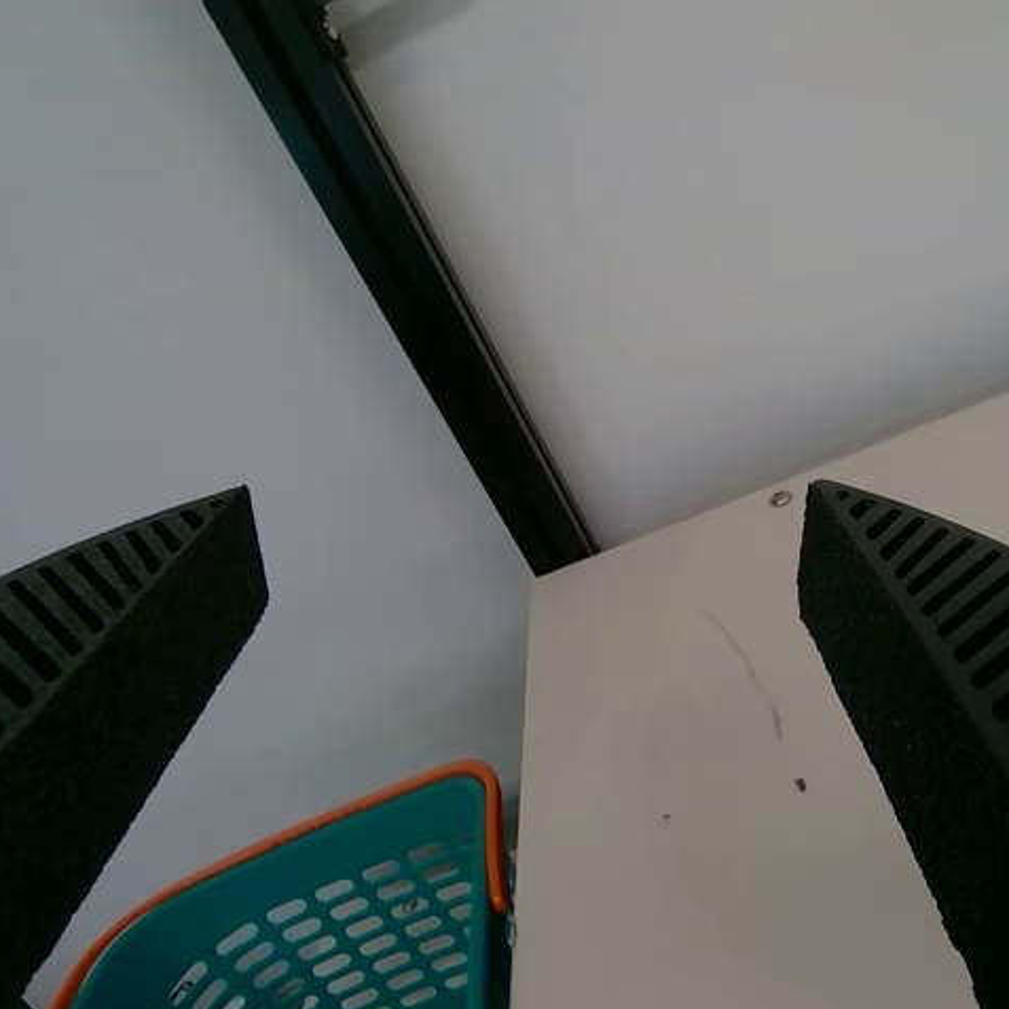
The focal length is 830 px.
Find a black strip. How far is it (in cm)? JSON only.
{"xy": [278, 41], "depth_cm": 41.5}
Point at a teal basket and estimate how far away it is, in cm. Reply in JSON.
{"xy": [367, 914], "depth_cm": 53.9}
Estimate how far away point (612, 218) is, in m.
0.49
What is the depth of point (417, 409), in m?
0.54
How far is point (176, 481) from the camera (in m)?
0.56
